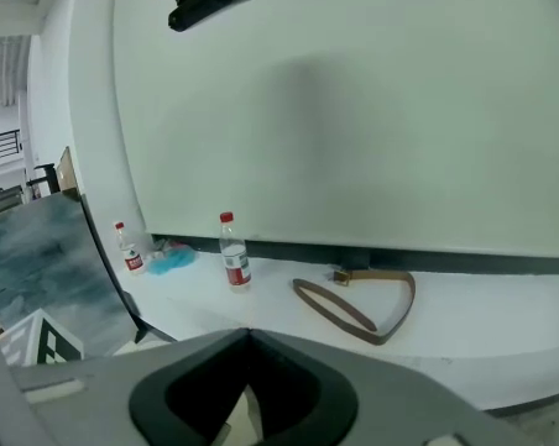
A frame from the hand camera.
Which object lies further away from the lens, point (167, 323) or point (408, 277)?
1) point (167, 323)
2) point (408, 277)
1
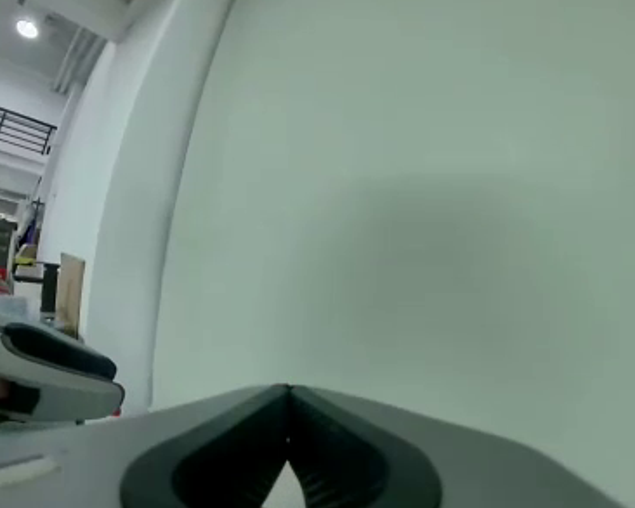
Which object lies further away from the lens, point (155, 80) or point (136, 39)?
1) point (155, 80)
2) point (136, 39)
2
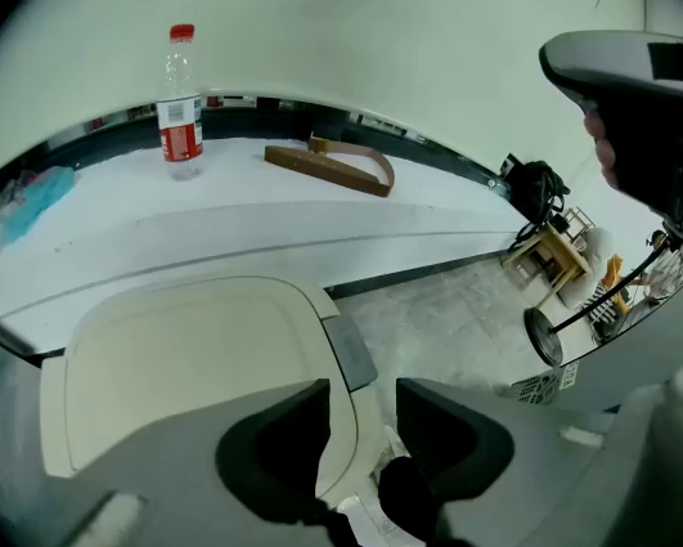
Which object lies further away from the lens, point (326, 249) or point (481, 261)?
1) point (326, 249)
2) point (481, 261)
2
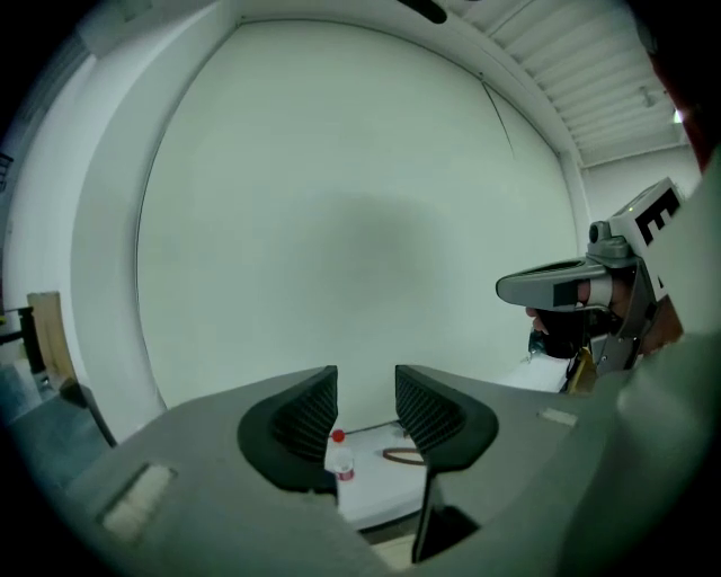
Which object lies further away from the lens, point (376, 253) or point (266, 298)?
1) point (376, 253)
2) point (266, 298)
1
